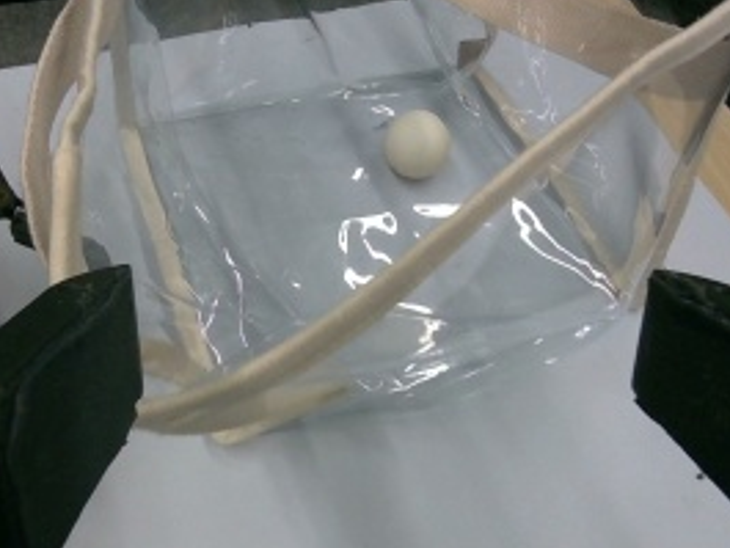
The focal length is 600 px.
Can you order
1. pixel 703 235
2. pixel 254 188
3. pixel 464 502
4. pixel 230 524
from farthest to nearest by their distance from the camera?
pixel 703 235
pixel 254 188
pixel 464 502
pixel 230 524

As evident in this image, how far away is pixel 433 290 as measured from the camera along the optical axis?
0.333m

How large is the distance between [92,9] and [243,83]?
0.771 ft

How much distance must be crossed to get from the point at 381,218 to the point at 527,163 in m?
0.205

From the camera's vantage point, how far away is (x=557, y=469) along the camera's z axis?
0.297m

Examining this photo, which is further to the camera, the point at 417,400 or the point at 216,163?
the point at 216,163

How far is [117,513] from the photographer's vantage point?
10.13 inches

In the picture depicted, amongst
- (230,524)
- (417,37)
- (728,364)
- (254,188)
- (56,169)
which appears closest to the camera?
(728,364)

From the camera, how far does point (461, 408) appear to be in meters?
0.304

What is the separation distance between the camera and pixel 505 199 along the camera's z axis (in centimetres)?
14.7

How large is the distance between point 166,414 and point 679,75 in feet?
0.694

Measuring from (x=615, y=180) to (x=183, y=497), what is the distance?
12.41 inches

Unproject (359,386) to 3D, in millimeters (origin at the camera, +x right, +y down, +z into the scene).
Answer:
(-3, 56, 300)

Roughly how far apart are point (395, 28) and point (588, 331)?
9.82 inches

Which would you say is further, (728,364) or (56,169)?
(56,169)

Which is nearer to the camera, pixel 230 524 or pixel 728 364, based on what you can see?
pixel 728 364

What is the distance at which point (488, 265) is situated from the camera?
1.138 feet

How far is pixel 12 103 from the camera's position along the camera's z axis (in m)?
0.348

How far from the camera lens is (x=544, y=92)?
0.421 meters

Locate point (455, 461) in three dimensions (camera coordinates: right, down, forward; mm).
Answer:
(43, 90, 292)

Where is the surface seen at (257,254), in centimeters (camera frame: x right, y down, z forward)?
(-6.0, -1.1, 32.8)

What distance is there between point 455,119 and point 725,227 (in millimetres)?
184

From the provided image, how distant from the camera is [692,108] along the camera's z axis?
233mm
